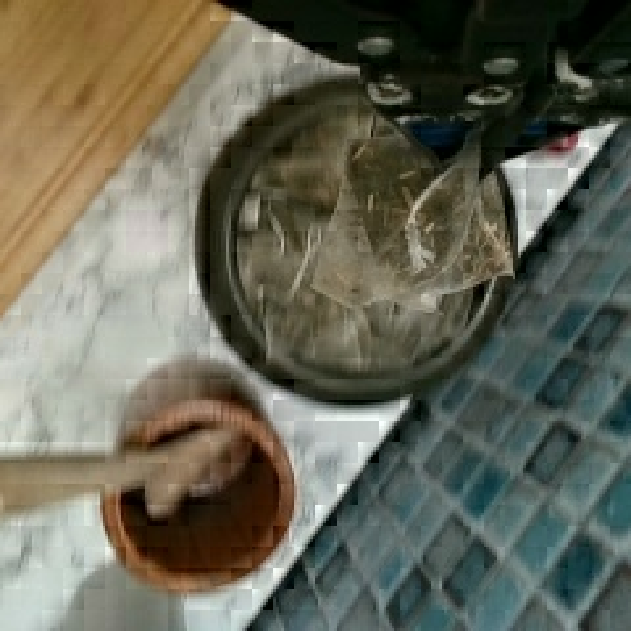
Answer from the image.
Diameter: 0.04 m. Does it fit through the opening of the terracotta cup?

yes

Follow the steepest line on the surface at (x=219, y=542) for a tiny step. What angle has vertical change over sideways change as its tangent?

approximately 90 degrees

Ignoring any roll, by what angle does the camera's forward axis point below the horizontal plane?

approximately 79 degrees

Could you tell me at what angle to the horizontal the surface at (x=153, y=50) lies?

approximately 2 degrees

